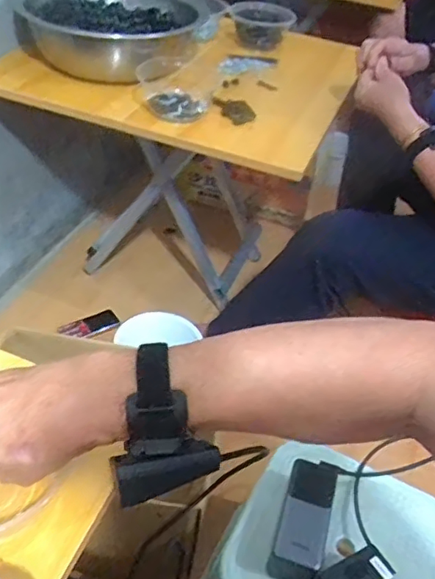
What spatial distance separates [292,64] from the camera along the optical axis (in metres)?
1.42

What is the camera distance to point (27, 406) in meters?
0.35

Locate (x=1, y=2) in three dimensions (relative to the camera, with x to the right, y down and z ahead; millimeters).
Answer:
(-390, -517, 1054)

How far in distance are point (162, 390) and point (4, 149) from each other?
3.157ft

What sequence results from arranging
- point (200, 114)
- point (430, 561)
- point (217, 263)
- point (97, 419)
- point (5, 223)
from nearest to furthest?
point (97, 419), point (430, 561), point (200, 114), point (5, 223), point (217, 263)

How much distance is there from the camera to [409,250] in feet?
2.99

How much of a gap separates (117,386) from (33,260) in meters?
1.13

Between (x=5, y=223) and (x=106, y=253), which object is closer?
(x=5, y=223)

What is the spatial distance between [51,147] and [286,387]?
1.30 meters

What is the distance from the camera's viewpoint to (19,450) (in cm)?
35.0

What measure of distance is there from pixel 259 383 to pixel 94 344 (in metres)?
0.62

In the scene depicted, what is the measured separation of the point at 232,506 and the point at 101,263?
67.0 cm

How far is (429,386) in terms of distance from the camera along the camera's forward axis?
313 millimetres

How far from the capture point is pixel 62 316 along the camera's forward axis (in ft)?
4.33

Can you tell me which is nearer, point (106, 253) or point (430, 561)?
point (430, 561)

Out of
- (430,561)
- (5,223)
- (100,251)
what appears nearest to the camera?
(430,561)

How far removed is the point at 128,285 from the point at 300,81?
0.65 meters

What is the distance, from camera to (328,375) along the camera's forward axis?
1.063 ft

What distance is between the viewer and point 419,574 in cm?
65.3

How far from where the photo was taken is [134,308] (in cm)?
134.5

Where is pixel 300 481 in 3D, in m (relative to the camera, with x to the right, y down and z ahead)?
(0.097, 0.223, 0.666)

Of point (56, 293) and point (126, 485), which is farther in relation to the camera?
point (56, 293)

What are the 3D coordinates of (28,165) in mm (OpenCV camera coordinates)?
(-412, -270, 1258)
